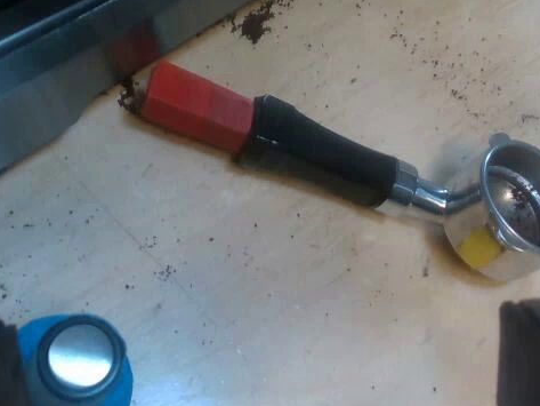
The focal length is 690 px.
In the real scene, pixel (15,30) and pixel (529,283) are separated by 263 mm, point to point.
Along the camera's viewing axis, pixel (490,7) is 422 mm out.
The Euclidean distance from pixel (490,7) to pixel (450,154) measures 114 mm.
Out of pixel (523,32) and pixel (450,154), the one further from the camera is pixel (523,32).
